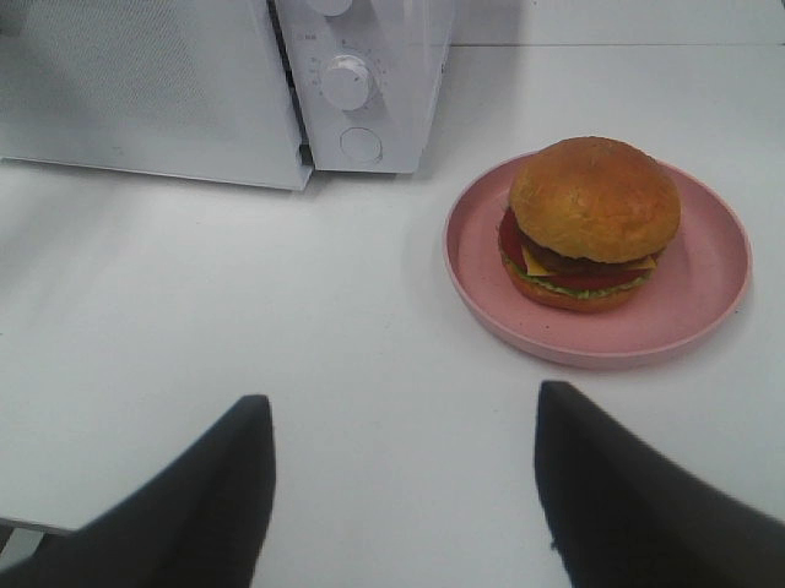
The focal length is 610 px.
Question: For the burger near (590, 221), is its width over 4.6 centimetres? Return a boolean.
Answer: True

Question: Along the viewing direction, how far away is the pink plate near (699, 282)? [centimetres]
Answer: 42.6

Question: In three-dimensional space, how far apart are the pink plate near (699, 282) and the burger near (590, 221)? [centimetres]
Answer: 11.8

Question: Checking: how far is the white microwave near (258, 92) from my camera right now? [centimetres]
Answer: 47.6

